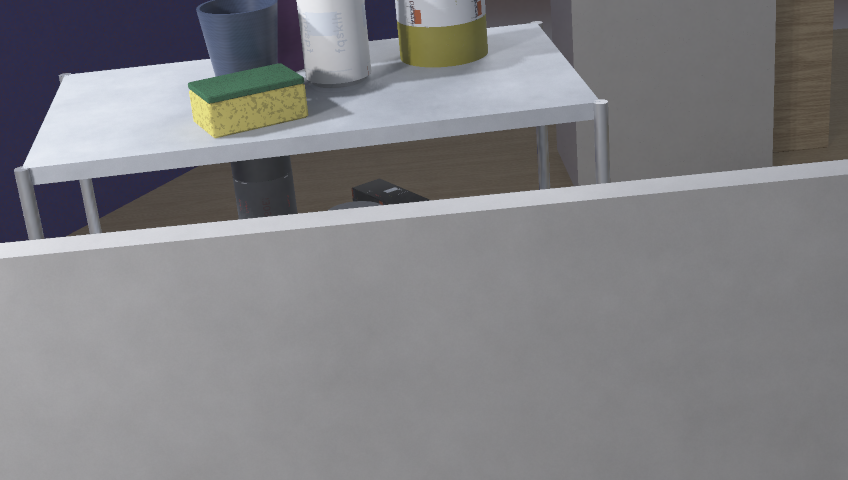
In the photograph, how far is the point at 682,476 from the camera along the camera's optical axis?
73.1 centimetres

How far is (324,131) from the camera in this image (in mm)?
1151

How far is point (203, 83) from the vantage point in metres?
1.181

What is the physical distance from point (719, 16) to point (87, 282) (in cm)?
370.0

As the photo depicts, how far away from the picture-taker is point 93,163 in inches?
44.54

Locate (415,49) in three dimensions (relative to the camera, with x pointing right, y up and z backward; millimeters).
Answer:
(-8, 185, -1303)

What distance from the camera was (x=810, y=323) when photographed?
0.698m

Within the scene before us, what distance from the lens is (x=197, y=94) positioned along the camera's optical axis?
1166 mm

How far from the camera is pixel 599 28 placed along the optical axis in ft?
13.527

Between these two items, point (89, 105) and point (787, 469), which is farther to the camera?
point (89, 105)

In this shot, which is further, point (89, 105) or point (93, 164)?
point (89, 105)

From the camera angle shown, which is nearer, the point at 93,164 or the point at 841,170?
the point at 841,170

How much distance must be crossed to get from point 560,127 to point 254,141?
11.611 feet

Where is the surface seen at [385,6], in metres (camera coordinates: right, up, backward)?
(-0.168, 1.017, -5.842)

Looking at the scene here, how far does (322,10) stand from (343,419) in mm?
610

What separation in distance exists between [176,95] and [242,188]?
14.1cm

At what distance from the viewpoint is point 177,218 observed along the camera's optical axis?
446.1cm
